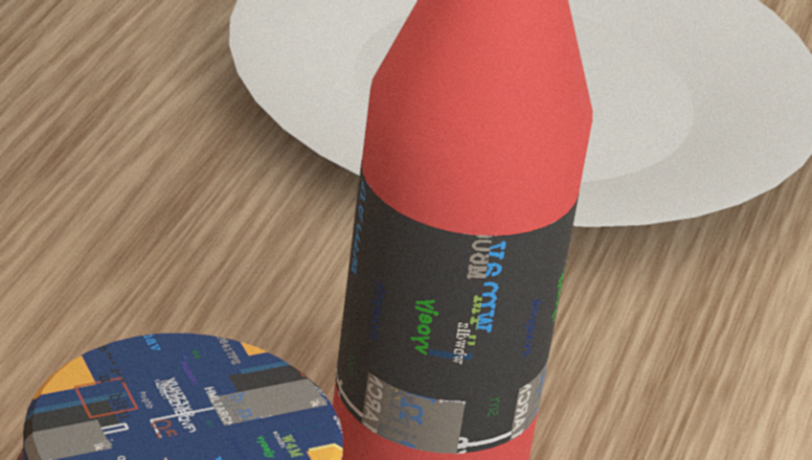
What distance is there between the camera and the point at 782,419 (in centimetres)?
71.9

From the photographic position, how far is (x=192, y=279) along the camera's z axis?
29.35 inches

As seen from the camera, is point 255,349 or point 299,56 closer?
point 255,349

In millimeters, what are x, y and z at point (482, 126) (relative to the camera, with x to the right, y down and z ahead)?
(19, -26, 566)

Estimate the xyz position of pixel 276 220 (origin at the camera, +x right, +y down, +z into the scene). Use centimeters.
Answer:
(-4.5, -0.3, 77.9)

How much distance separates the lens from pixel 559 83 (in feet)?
1.875

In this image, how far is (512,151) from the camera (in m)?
0.569

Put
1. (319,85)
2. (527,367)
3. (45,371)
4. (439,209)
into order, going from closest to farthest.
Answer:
(439,209), (527,367), (45,371), (319,85)

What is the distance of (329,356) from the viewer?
72.0 centimetres

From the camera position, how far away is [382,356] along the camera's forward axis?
61.3 centimetres

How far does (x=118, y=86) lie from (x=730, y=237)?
236 mm

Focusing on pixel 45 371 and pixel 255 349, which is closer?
pixel 255 349

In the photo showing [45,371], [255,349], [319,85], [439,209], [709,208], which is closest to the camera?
[255,349]

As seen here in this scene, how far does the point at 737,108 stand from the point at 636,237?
0.092 metres

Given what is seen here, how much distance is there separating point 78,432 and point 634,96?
41.7cm

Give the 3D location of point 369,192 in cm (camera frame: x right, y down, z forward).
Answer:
(-1.0, -1.0, 59.6)

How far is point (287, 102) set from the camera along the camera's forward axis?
814 millimetres

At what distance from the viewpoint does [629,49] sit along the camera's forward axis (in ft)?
2.950

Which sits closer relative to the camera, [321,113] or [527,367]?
[527,367]

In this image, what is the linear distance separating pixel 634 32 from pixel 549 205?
0.337m

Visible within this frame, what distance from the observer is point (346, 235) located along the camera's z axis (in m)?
0.777

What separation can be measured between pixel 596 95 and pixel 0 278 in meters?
0.256

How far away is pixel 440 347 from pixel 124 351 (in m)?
0.110
